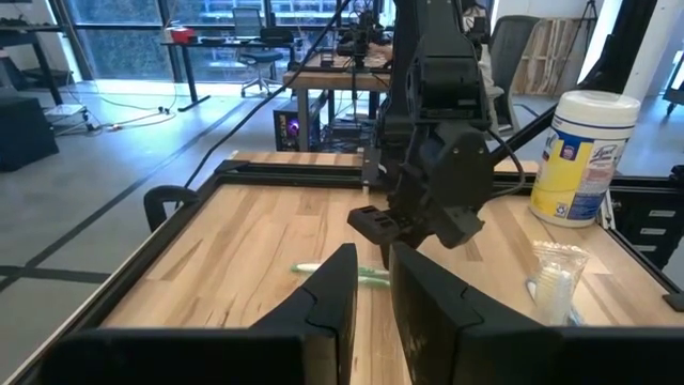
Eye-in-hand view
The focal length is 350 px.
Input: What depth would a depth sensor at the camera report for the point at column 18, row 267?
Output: About 5.9 feet.
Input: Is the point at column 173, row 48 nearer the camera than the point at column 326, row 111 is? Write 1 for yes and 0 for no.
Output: 0
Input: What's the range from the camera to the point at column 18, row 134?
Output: About 9.5 feet.
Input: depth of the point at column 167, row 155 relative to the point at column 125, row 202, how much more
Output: About 2.4 feet.
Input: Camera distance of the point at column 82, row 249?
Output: About 6.4 feet.
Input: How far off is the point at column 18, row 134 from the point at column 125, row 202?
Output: About 4.7 feet.
